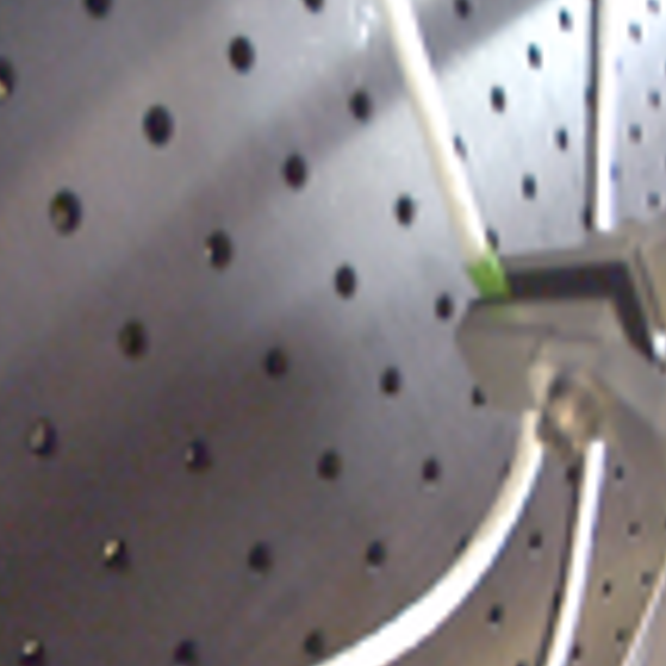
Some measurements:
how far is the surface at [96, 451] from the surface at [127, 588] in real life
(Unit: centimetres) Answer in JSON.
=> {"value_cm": 2.4}
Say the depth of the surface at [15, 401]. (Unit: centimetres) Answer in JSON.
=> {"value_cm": 12.2}
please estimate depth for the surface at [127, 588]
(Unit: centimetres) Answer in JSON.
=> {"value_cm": 13.6}
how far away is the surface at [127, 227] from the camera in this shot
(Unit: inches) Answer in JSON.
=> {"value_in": 5.3}
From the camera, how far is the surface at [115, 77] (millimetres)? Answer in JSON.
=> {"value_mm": 130}
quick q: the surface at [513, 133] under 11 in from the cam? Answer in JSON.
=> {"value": true}
